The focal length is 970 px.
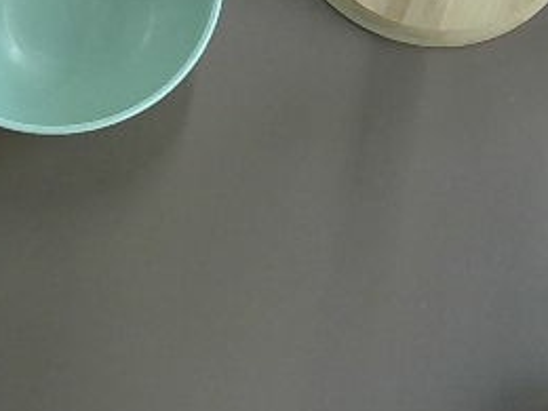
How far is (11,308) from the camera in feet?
1.376

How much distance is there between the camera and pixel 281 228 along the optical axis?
17.27 inches

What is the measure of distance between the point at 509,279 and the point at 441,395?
0.199 feet

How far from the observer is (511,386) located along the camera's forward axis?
17.49 inches

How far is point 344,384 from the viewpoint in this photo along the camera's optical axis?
43.5 centimetres

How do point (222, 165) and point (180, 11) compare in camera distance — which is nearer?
point (180, 11)

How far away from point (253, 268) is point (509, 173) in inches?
5.00

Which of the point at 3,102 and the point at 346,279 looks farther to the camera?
the point at 346,279

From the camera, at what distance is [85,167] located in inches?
16.93

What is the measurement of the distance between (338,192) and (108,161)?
4.11 inches

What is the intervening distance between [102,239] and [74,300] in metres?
0.029

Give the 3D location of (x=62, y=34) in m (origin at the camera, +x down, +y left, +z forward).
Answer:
(-0.076, 0.095, 0.428)

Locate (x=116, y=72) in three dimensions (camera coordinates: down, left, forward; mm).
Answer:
(-58, 68, 419)

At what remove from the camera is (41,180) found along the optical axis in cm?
42.7

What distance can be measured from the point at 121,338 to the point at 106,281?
2.5cm

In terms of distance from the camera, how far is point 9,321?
16.49 inches

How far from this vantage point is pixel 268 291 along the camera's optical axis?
0.435 meters

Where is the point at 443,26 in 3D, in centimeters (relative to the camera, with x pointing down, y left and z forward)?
(-8.3, -7.8, 44.8)

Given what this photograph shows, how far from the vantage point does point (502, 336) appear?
447mm

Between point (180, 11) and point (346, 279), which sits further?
point (346, 279)

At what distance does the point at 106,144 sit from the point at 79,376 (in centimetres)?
10.1
